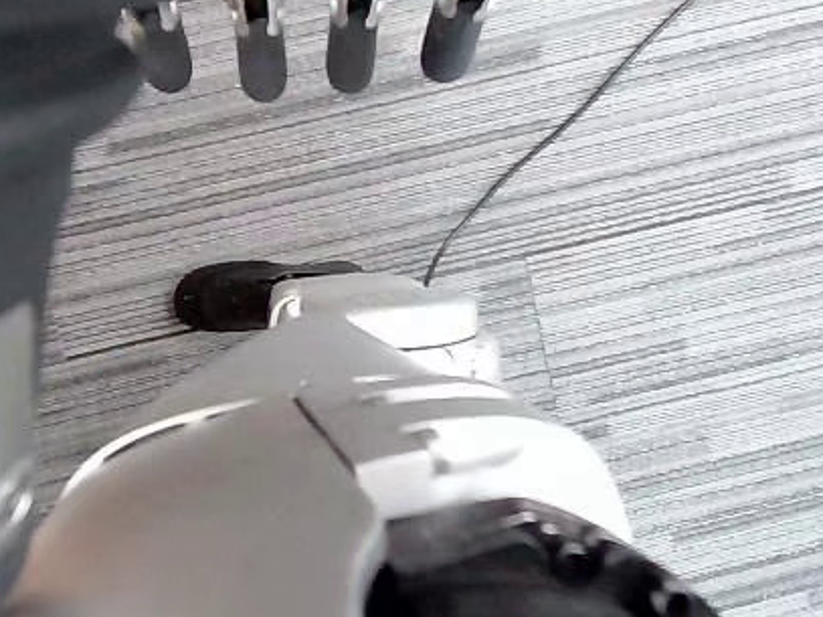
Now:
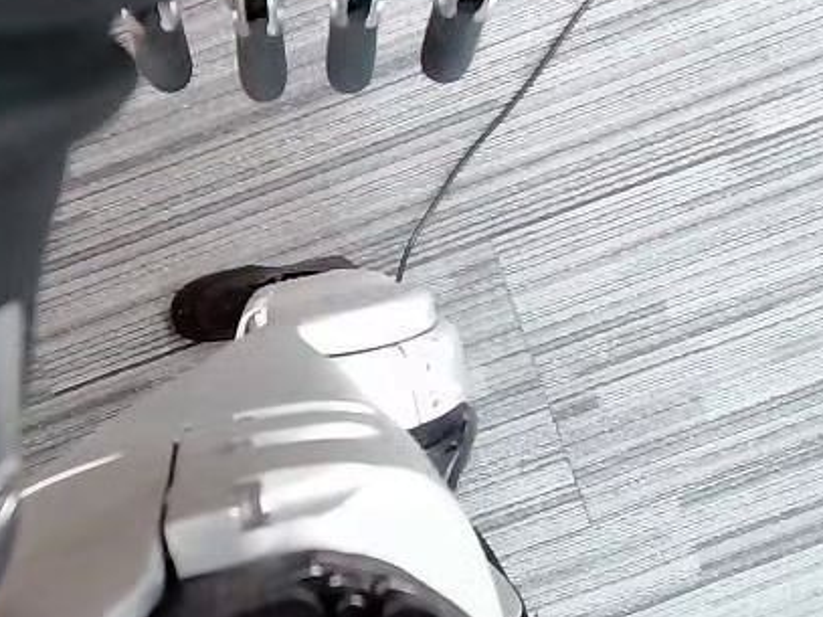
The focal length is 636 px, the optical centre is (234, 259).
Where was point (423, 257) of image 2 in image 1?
[455, 267]
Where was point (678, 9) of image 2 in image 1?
[736, 55]
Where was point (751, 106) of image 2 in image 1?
[792, 159]
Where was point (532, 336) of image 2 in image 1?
[553, 358]
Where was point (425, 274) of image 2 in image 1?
[456, 283]
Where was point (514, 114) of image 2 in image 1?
[565, 136]
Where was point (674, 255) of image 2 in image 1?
[700, 296]
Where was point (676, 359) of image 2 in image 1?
[688, 397]
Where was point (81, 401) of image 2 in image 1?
[93, 369]
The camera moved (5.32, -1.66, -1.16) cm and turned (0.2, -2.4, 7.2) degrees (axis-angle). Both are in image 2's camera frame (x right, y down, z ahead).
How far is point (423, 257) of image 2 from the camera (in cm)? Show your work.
Same point in image 1: (455, 267)
Lens distortion: small
Corrected for the turn = (455, 267) rotated by (-0.2, 2.4, -7.2) degrees = (485, 239)
Parallax in x = 485 - 423 = 62 px
Pixels from centre = 485 - 234 = 251 px
Depth = (focal length * move right - pixels from centre * move ahead) / parallax = (636 * 5.32 - 251 * (-1.16)) / 62 = (3383.52 - (-291.16)) / 62 = 3674.68 / 62 = 59.3 cm
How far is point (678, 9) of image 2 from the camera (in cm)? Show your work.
Same point in image 1: (736, 55)
Lens distortion: small
Corrected for the turn = (736, 55) rotated by (-0.2, 2.4, -7.2) degrees = (749, -14)
Parallax in x = 749 - 678 = 71 px
Pixels from centre = 749 - 234 = 515 px
Depth = (focal length * move right - pixels from centre * move ahead) / parallax = (636 * 5.32 - 515 * (-1.16)) / 71 = (3383.52 - (-597.4)) / 71 = 3980.92 / 71 = 56.1 cm
